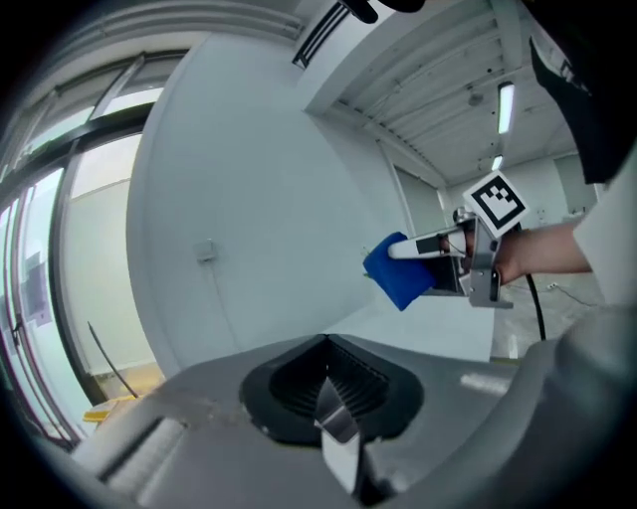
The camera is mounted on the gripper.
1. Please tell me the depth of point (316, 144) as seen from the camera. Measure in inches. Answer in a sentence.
Point (316, 144) lies at roughly 38.1 inches from the camera.
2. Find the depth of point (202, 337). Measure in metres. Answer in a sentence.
The estimated depth of point (202, 337) from the camera is 0.500 metres.
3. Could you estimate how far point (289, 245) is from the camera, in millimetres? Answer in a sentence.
Seen from the camera, point (289, 245) lies at a depth of 783 millimetres.
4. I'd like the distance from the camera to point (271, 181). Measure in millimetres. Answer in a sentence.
Point (271, 181) lies at roughly 756 millimetres from the camera.
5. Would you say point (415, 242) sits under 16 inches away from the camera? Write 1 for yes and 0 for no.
1
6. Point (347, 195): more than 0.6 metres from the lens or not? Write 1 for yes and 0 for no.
1
